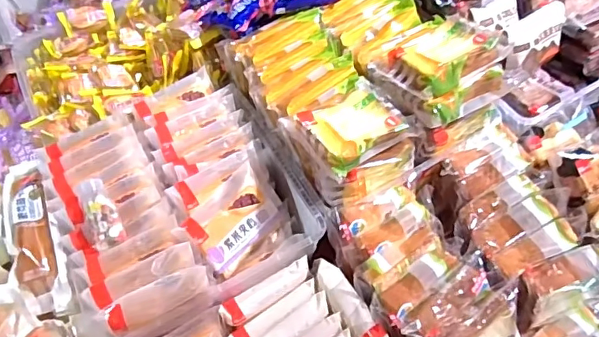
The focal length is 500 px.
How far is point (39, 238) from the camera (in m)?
0.643
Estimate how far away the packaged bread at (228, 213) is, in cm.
66.0
